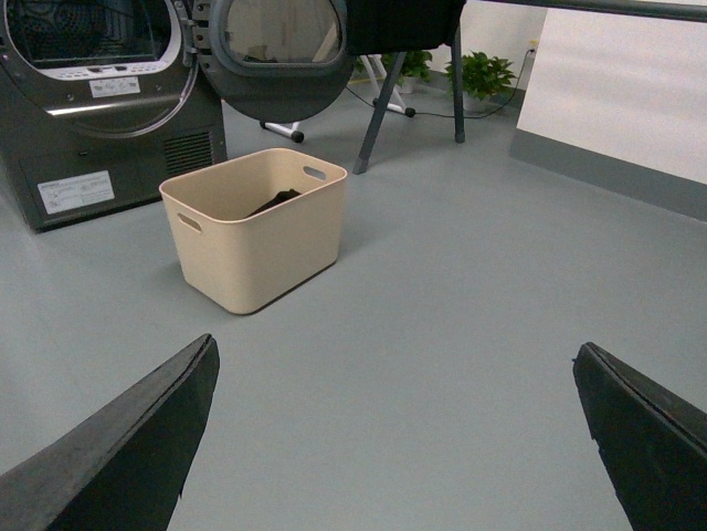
the surface at (66,212) depth (from camera) (centimetres) ... 124.3
the surface at (231,60) vs the surface at (146,470) depth delta (centimetres) ... 120.6
nearest to cam (the surface at (192,280)|the surface at (165,417)) ... surface at (165,417)
the surface at (112,443) depth (centimetres) ... 6.6
camera depth of the surface at (630,431) (centimetres) ... 8.2
the surface at (192,280) distance from the surface at (231,60) (centimetres) ... 69.3
